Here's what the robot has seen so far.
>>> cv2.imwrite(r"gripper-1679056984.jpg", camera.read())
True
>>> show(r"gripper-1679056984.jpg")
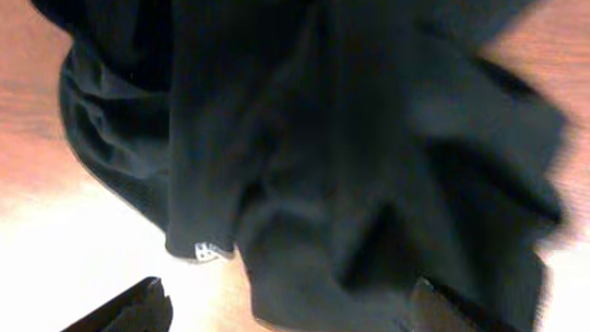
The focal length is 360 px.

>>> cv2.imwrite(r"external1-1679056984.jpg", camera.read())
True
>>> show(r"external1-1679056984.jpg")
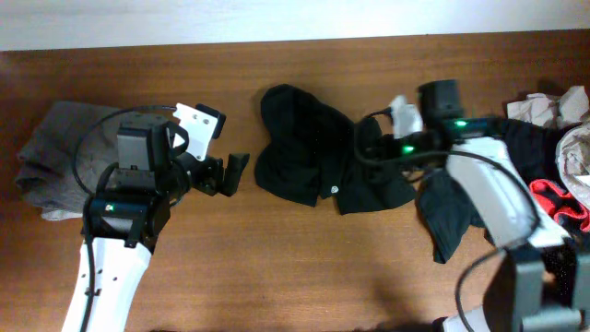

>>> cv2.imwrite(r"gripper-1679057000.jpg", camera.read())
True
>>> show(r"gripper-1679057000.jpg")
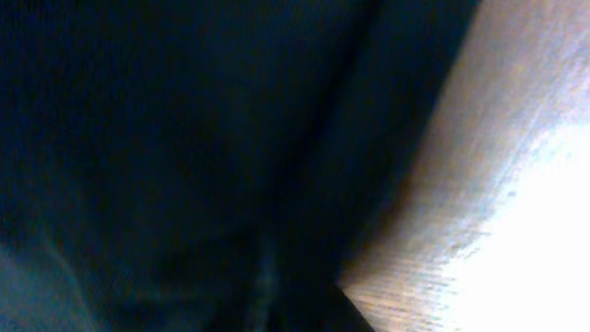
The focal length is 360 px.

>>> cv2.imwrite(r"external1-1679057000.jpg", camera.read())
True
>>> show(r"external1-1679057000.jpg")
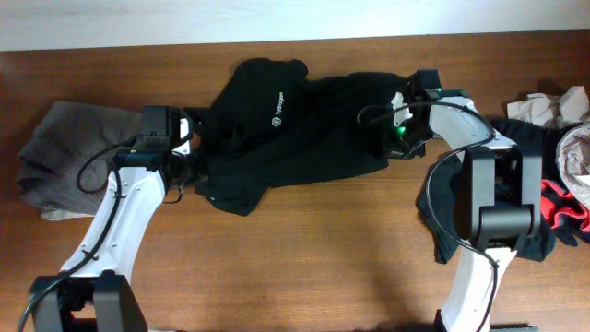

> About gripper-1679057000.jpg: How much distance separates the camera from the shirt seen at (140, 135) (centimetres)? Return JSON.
{"estimate_cm": 9.8}
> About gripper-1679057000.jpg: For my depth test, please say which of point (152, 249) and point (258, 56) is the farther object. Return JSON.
{"estimate": "point (152, 249)"}
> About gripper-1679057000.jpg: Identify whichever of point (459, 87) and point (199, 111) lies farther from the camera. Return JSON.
{"estimate": "point (199, 111)"}
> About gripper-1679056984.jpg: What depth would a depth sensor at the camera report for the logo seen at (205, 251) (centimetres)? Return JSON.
{"estimate_cm": 19.2}
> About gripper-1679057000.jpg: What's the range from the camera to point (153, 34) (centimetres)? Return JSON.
{"estimate_cm": 8.4}
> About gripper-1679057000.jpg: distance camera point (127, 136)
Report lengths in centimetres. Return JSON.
{"estimate_cm": 10.0}
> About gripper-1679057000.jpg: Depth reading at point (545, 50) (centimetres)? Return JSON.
{"estimate_cm": 6.1}
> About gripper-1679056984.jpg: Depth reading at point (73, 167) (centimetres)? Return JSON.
{"estimate_cm": 30.6}
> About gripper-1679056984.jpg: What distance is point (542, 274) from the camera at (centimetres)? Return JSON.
{"estimate_cm": 17.4}
